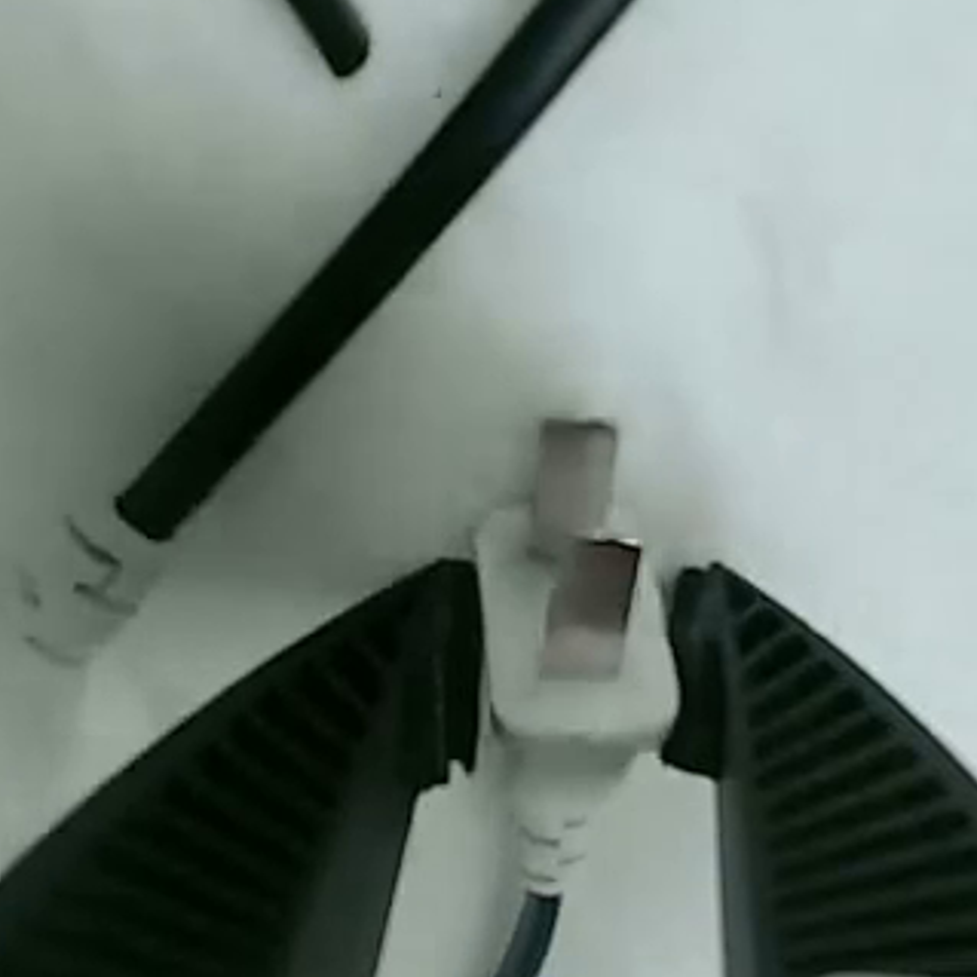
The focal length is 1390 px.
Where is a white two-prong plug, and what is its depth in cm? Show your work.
Pixel: (577, 626)
Edge pixels: (488, 672), (665, 637)
Span in pixels = sqrt((665 - 488)^2 + (672 - 637)^2) = 180 px
True span: about 1.5 cm
Depth = focal length * true span / span in pixels = 1390 * 1.5 / 180 = 11.6 cm
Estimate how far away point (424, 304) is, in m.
0.113
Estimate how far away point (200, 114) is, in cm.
10.5
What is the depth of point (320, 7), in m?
0.099
